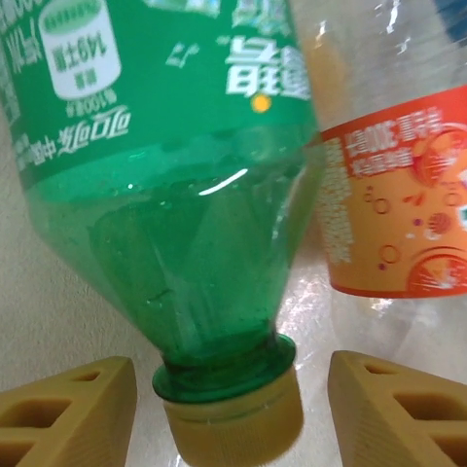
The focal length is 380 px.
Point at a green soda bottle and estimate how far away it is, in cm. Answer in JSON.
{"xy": [169, 161], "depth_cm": 5.7}
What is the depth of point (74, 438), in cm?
6.0
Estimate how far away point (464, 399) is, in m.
0.066
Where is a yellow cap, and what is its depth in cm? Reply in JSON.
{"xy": [247, 430], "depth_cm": 7.0}
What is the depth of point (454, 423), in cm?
5.9
